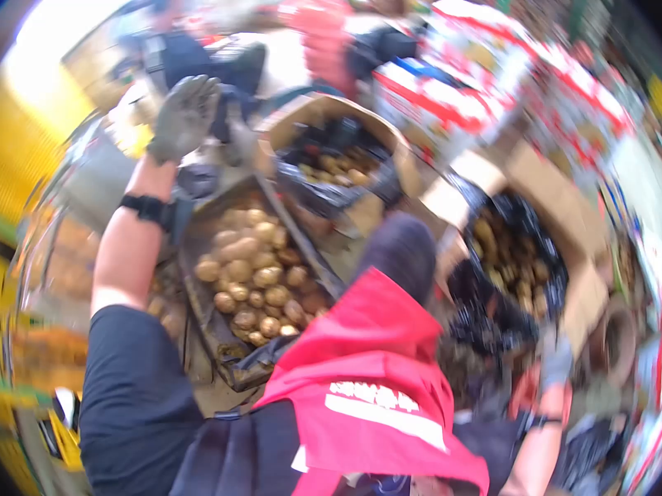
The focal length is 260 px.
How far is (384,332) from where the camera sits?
435mm

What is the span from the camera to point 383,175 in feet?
2.543

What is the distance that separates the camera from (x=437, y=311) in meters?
0.823

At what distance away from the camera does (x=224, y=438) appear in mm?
157

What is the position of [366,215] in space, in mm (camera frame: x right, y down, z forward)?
(106, -98, 758)

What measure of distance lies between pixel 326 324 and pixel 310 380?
0.386 ft

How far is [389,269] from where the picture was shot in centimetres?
42.9

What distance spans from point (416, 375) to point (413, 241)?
0.775ft

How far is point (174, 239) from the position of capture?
312 millimetres

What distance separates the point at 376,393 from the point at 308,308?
0.490m

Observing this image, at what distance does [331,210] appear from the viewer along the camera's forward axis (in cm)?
75.3

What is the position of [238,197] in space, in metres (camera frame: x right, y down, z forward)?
(-0.379, -0.210, 0.988)

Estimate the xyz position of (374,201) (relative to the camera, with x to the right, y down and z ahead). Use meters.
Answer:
(0.128, -0.139, 0.742)

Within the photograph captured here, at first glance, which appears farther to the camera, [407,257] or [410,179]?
[410,179]

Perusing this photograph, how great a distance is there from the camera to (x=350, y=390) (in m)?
0.360

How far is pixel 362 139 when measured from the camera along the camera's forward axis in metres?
0.920

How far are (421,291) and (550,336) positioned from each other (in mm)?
300

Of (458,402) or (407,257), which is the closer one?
(407,257)

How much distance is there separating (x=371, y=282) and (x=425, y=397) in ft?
0.751

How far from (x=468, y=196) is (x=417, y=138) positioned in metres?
0.486
